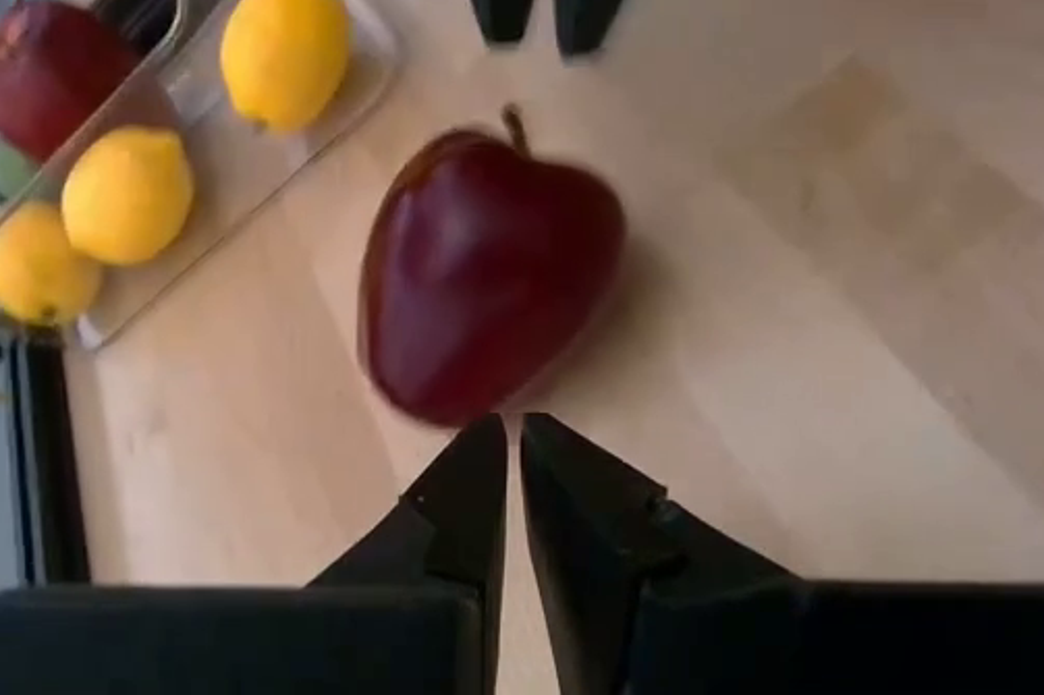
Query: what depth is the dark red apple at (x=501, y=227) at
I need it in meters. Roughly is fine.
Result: 0.16
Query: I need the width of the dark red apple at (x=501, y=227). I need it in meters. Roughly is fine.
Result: 0.06
